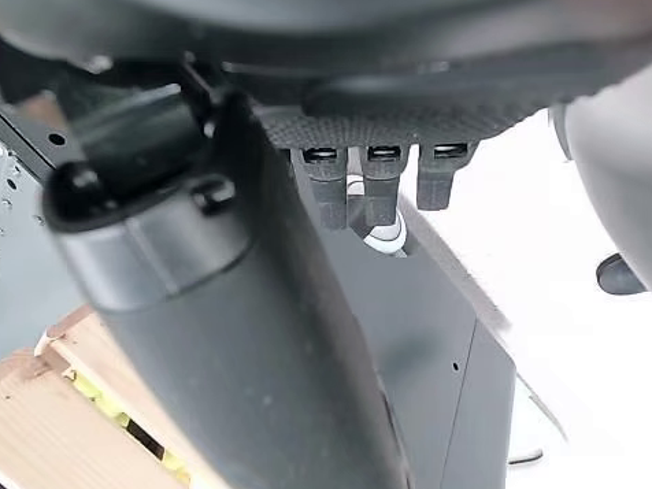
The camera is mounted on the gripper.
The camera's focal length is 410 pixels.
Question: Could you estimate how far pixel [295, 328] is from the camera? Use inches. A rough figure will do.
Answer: 3in

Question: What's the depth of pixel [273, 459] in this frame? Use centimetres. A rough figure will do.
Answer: 8cm

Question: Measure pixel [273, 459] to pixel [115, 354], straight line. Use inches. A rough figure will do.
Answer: 11in

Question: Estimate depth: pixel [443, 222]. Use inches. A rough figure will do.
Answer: 25in

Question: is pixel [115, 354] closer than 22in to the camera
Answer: Yes

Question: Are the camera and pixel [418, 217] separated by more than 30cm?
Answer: Yes

